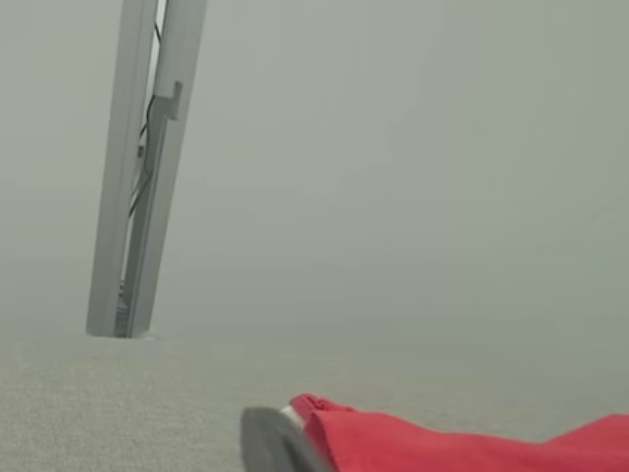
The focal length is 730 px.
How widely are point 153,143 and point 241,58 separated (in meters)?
0.11

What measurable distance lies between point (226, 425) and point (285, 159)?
1.454ft

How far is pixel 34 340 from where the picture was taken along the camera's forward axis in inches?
16.80

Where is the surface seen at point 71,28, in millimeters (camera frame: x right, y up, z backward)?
(-214, 187, -660)

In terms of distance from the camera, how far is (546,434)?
1.501 feet

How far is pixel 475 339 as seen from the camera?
3.040 ft

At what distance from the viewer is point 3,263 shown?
69.5cm

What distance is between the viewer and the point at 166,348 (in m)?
0.46

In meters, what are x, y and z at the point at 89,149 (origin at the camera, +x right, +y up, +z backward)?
(-0.212, 0.087, -0.697)

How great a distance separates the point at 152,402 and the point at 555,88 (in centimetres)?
61.3

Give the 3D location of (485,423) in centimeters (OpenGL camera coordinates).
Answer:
(9.8, -11.0, -45.4)

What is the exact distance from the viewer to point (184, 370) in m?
0.43

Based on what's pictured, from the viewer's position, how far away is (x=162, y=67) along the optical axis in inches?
27.96

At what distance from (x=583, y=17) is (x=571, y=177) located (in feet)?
0.52

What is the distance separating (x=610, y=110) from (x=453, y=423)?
53.9cm

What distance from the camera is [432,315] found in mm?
897

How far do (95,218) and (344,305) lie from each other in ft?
0.98

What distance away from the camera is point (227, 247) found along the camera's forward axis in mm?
789
